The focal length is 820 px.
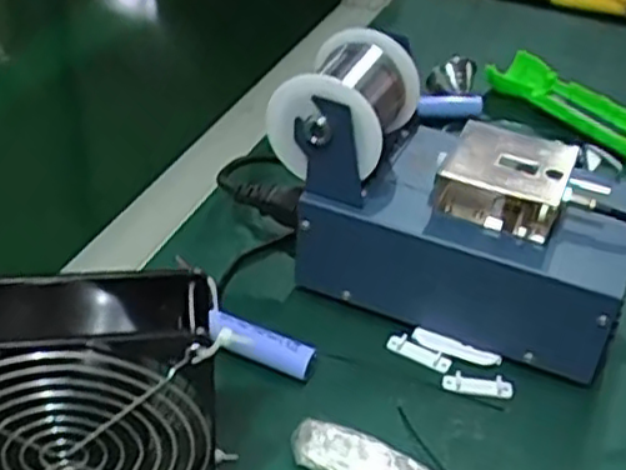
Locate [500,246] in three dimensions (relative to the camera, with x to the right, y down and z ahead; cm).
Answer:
(9.8, 0.6, 42.6)

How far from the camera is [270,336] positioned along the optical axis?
1.454 feet

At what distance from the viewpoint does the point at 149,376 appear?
30.9cm

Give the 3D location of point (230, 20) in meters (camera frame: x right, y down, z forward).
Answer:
(-0.103, -0.267, 1.021)

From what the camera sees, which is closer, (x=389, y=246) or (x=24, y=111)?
(x=389, y=246)

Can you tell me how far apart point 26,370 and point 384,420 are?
0.639 ft

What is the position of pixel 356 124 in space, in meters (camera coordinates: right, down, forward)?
(0.023, -0.057, 0.423)

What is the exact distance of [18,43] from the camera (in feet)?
3.602

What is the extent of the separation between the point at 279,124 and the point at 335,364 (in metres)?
0.133

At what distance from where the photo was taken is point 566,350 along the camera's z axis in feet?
1.432

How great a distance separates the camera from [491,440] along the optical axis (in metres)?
0.419

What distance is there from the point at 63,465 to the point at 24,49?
2.916 ft

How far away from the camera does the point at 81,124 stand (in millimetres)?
1195

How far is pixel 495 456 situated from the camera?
0.412 metres

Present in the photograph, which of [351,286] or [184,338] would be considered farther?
[351,286]

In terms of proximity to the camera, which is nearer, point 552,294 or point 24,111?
point 552,294

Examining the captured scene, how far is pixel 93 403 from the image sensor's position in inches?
12.33

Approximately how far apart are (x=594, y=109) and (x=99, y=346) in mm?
503

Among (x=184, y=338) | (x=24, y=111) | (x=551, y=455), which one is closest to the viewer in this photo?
(x=184, y=338)

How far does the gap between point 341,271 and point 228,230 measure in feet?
0.322

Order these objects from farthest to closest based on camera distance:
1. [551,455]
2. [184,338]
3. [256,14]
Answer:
[256,14]
[551,455]
[184,338]

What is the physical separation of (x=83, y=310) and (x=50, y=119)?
34.55 inches

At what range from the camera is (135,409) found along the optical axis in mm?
316
